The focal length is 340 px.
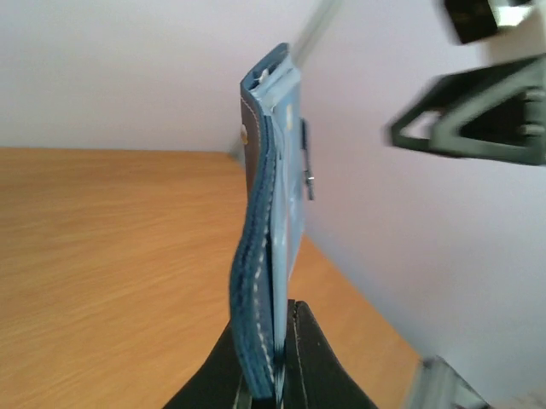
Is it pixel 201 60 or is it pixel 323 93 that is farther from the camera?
pixel 323 93

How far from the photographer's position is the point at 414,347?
0.771 m

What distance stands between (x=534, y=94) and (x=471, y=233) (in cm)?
56.3

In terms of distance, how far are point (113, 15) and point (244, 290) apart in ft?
1.865

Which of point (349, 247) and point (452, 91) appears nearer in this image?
point (452, 91)

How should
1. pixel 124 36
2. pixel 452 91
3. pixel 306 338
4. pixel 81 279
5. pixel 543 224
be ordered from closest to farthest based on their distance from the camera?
pixel 306 338 < pixel 452 91 < pixel 81 279 < pixel 124 36 < pixel 543 224

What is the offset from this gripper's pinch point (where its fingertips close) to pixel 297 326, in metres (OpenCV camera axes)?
(0.006, -0.005, -0.019)

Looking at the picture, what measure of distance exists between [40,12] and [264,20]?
41.9 cm

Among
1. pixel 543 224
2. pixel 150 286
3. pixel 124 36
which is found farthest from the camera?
pixel 543 224

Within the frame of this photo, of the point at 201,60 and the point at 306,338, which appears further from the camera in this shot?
the point at 201,60

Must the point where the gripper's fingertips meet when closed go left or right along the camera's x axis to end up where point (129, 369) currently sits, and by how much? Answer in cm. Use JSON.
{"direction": "left", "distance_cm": 16.0}

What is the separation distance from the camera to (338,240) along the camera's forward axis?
2.750 feet

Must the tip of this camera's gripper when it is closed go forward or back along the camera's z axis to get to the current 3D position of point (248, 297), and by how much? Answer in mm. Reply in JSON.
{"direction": "back", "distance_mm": 28}

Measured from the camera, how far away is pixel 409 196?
2.425ft

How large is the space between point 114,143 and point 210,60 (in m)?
0.258

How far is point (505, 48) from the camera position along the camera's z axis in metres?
0.223

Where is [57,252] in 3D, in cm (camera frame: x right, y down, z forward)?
(-27.8, 6.6, 43.3)

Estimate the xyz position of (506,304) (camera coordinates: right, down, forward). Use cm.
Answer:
(47.4, 20.6, 66.4)

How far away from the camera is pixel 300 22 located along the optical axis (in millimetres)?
778

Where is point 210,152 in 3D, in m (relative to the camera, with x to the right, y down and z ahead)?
(-0.161, -0.134, 0.895)

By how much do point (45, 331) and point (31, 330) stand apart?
0.041ft

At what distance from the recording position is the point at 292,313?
83mm

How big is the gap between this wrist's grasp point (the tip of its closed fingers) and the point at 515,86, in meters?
0.200

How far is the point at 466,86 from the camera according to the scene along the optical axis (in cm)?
24.5

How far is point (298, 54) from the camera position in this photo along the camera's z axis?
829 mm

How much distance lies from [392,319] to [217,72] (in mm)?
696

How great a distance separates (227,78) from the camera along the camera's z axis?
0.753 metres
